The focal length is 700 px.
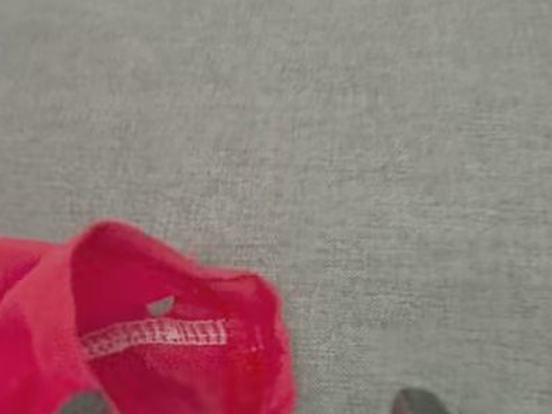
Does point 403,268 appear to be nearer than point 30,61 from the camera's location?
Yes

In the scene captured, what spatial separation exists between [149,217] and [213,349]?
0.177ft

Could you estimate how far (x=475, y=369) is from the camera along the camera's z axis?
164mm

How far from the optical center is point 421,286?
17.9 cm

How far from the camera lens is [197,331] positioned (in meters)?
0.160

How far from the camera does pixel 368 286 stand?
0.180m

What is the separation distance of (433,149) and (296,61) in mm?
58

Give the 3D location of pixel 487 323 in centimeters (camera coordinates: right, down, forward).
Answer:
(5.2, 2.9, 17.2)

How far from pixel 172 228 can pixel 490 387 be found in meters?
0.094

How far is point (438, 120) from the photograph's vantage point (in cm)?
21.5

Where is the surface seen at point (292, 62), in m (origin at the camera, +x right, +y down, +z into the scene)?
(0.005, -0.046, 0.236)

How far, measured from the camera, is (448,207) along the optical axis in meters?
0.194

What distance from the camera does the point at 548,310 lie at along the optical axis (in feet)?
0.567

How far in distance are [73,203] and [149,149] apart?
29 mm

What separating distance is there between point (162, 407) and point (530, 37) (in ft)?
0.552

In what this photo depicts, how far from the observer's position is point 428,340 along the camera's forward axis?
0.556 feet

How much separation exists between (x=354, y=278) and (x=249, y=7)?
121mm

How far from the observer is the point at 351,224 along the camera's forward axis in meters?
0.192

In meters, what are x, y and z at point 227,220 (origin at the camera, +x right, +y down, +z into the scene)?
(-0.014, 0.004, 0.197)
